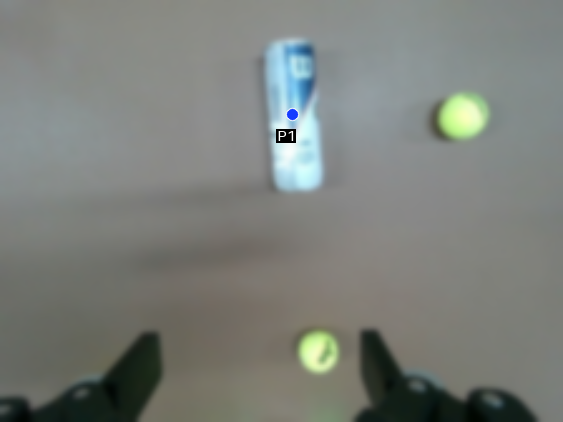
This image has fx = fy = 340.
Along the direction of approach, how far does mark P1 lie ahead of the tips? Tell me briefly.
Roughly 32cm.
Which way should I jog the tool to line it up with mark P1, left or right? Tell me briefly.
I'm going with right.
